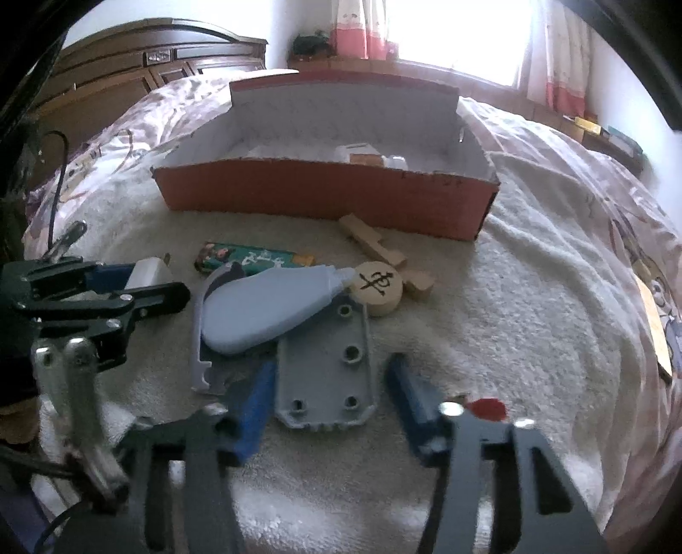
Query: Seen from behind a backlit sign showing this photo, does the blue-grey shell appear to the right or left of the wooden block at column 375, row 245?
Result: Right.
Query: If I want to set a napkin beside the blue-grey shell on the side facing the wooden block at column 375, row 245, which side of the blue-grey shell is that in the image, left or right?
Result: Right.
